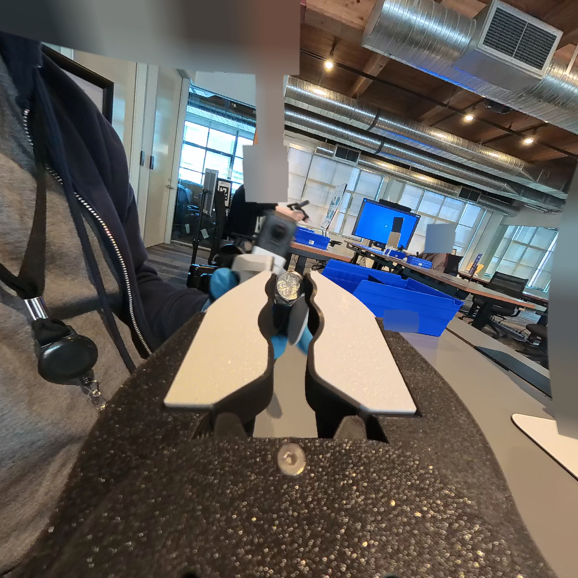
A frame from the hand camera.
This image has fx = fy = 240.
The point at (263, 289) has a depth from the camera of 11.0 centimetres.
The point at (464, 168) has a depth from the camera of 489.9 centimetres.
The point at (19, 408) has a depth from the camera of 14.4 centimetres.
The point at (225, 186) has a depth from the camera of 211.2 centimetres.
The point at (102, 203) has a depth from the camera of 26.4 centimetres.
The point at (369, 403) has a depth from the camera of 6.5 centimetres.
